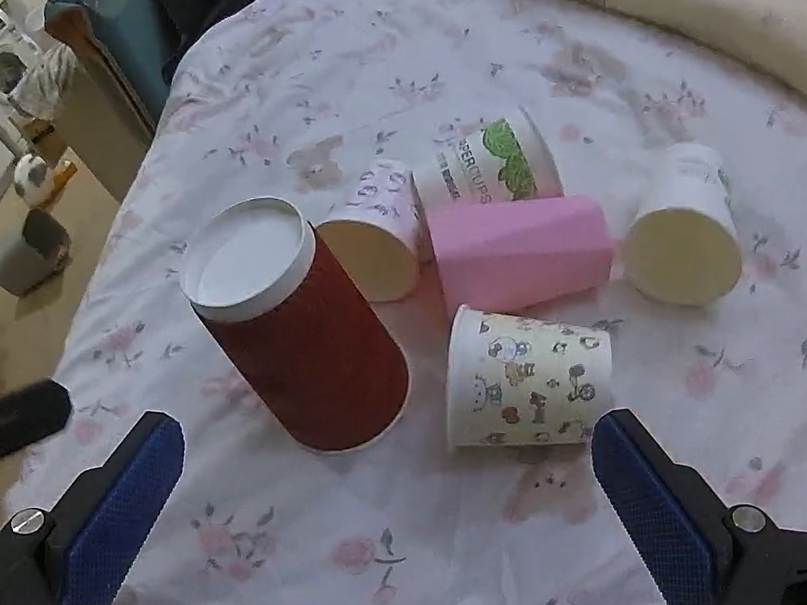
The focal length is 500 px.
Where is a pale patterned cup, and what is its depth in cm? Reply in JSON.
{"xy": [380, 230], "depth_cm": 27.3}
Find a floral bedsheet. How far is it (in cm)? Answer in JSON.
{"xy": [375, 553], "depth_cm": 21.9}
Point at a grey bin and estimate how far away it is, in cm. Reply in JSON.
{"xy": [31, 242], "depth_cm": 123.1}
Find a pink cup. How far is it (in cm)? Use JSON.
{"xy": [521, 250], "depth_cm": 24.7}
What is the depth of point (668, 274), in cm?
24.5
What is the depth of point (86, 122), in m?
0.838
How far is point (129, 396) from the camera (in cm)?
31.0
